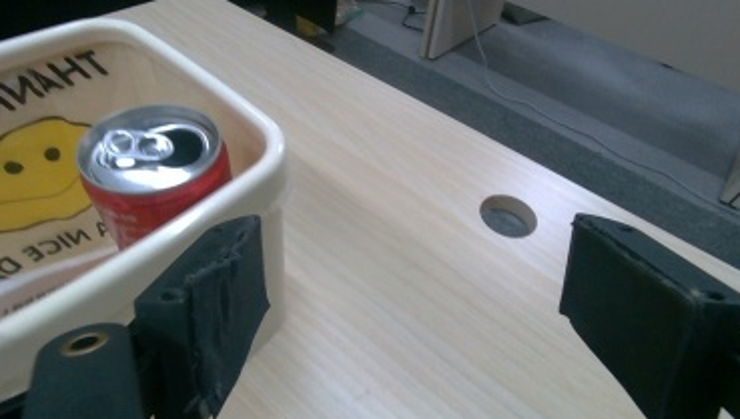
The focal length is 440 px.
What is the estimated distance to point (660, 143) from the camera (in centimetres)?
156.1

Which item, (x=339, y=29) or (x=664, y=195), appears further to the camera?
(x=339, y=29)

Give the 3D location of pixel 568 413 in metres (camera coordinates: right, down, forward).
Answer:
(0.123, 0.127, 0.268)

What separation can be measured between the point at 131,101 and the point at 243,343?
24.2 cm

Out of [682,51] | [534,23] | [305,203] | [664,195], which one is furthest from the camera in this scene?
[534,23]

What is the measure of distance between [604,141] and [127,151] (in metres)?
1.68

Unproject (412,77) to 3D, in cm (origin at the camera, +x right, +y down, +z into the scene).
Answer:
(16.5, -51.7, 170.0)

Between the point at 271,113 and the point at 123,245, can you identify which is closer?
the point at 123,245

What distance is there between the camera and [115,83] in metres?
0.26

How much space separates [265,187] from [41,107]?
15.4 cm

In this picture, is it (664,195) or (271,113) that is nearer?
(271,113)

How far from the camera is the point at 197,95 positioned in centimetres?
22.5

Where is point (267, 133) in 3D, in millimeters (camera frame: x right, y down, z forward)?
(-46, -34, 195)

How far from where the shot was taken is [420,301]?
313 mm

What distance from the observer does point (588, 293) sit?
0.09 metres

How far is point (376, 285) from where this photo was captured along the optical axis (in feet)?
1.05

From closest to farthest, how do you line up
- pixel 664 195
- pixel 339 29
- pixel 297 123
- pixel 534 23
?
1. pixel 297 123
2. pixel 664 195
3. pixel 339 29
4. pixel 534 23

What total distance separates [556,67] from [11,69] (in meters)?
1.99

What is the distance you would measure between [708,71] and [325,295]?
143.2 centimetres

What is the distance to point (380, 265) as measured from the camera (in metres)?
0.33

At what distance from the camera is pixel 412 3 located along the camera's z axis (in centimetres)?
213.4

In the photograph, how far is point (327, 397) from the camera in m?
0.26

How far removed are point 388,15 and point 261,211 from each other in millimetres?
2078
